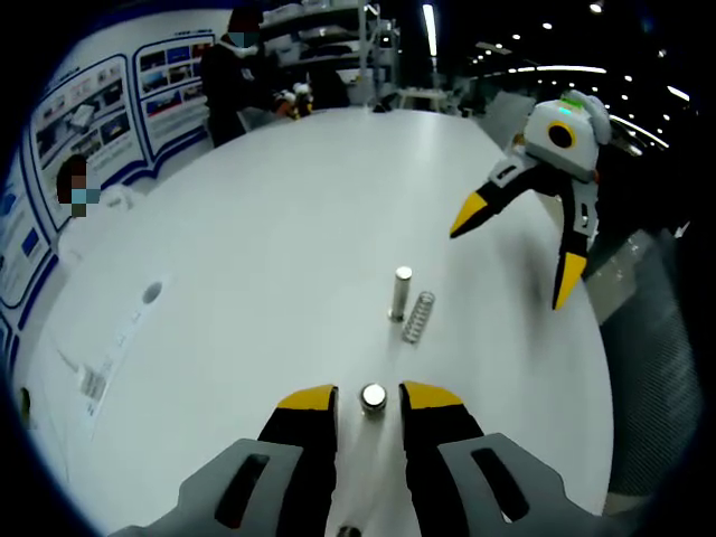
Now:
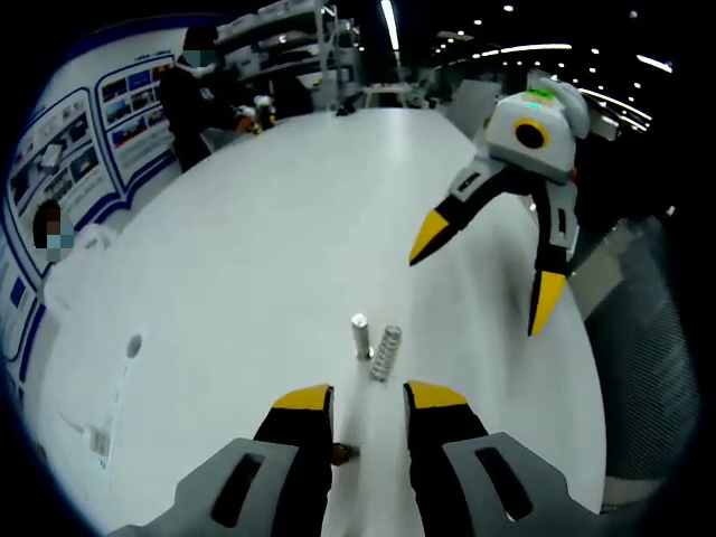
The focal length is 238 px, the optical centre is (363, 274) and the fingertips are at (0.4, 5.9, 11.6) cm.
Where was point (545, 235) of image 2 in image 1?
[569, 225]
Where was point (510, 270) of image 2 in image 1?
[533, 267]
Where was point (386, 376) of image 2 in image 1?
[417, 339]
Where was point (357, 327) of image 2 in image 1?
[400, 278]
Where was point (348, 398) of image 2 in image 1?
[375, 363]
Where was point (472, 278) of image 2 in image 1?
[500, 266]
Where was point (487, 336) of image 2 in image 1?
[511, 318]
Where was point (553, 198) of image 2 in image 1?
[577, 194]
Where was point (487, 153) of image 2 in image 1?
[522, 150]
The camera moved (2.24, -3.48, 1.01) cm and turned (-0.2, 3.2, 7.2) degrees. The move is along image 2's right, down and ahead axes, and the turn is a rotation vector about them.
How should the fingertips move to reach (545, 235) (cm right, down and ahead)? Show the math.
Match in image 1: (569, 225)
Lens distortion: too large to triangulate
Depth ≈ 15.1 cm
Right of the camera ≈ 14.9 cm
Down from the camera ≈ -3.2 cm
From the fingertips = (right, down, depth) - fingertips = (14.9, -3.2, 15.1) - (0.4, 5.9, 11.6) = (14.5, -9.1, 3.5) cm
Would closing now pinch that exact spot? no
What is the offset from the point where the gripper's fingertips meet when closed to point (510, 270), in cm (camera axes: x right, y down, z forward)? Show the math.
Match in image 1: (533, 267)
Lens distortion: too large to triangulate
Depth ≈ 26.6 cm
Right of the camera ≈ 19.1 cm
Down from the camera ≈ -0.6 cm
From the fingertips = (right, down, depth) - fingertips = (19.1, -0.6, 26.6) - (0.4, 5.9, 11.6) = (18.7, -6.5, 15.0) cm
Would closing now pinch that exact spot? no
